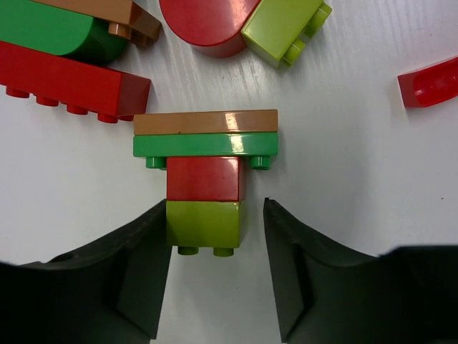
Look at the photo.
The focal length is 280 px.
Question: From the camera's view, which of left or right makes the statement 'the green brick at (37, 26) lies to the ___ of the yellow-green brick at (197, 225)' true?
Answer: left

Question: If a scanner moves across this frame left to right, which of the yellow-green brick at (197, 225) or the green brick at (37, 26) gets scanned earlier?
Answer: the green brick

